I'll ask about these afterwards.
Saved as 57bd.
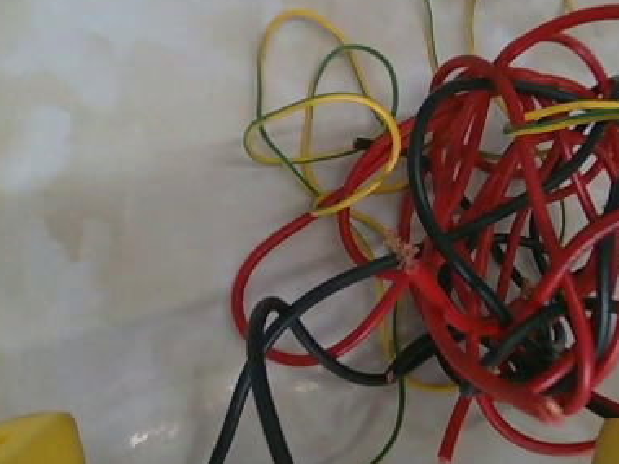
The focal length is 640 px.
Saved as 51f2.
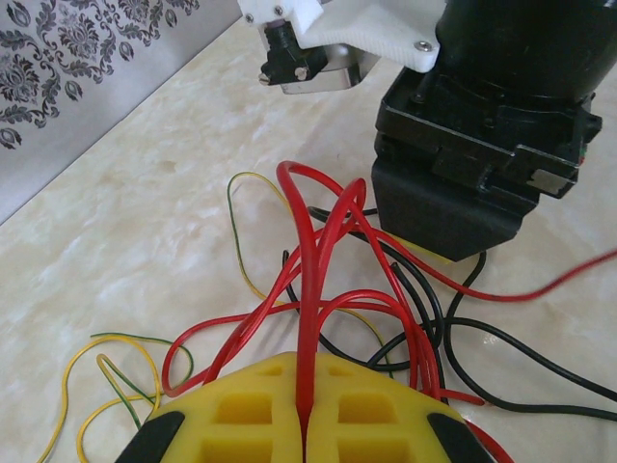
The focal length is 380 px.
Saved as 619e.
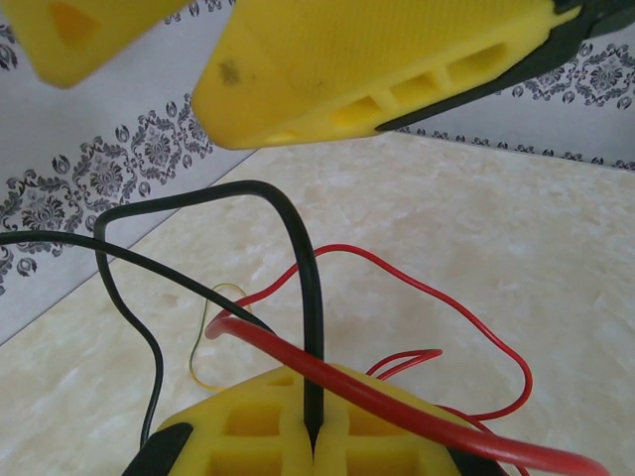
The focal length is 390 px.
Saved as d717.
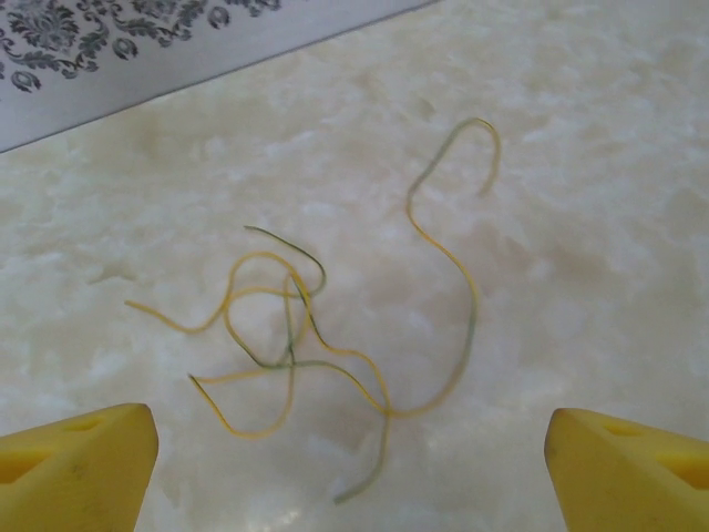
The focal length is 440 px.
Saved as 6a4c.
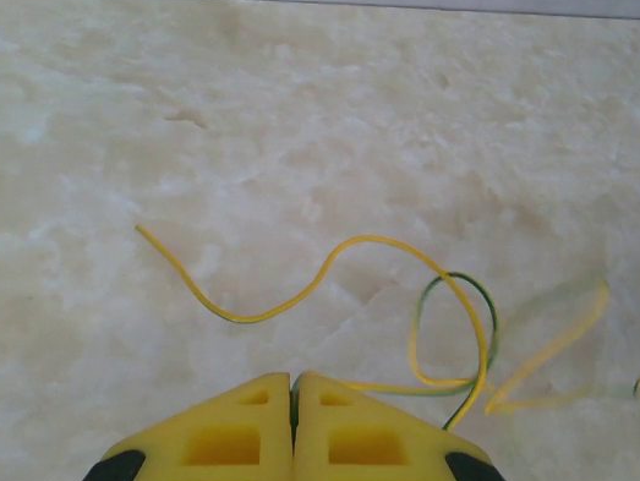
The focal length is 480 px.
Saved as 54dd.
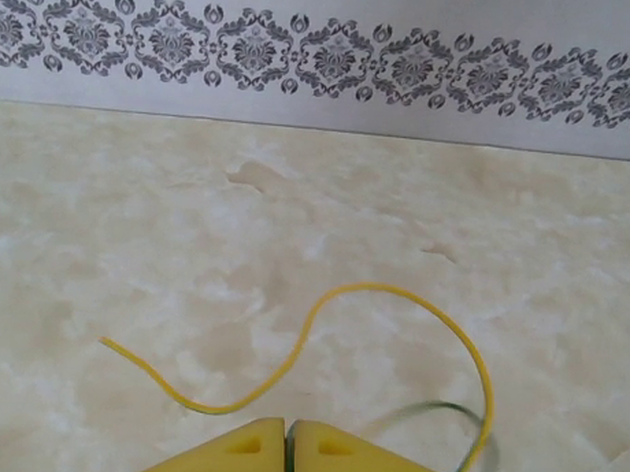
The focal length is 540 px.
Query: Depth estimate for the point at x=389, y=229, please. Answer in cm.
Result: Approximately 41.9 centimeters.
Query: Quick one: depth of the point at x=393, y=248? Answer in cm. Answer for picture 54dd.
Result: Approximately 41.0 centimeters.
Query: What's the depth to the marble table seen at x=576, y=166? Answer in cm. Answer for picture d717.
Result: Approximately 28.1 centimeters.
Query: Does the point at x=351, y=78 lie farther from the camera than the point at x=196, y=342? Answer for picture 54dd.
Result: Yes.
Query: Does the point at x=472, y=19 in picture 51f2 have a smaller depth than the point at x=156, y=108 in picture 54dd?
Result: Yes.
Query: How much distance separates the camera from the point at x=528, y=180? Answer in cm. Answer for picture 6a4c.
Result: Approximately 40.9 centimeters.
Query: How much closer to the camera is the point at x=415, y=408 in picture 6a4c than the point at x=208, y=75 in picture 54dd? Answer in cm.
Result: 10.7 centimeters.
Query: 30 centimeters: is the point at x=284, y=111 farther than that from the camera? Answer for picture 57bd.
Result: No.
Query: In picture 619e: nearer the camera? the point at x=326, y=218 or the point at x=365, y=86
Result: The point at x=365, y=86.
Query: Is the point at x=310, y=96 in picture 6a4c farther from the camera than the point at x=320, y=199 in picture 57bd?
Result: Yes.
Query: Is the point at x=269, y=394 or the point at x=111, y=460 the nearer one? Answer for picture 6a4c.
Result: The point at x=111, y=460.
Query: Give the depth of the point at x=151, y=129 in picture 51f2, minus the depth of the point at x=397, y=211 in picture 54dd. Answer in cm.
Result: -11.4 centimeters.
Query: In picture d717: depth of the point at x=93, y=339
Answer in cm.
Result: Approximately 24.9 centimeters.
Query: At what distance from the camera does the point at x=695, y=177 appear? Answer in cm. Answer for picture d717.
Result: Approximately 27.8 centimeters.
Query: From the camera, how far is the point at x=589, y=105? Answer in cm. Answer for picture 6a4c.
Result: Approximately 47.2 centimeters.
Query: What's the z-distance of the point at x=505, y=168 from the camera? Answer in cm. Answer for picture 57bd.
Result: Approximately 15.4 centimeters.
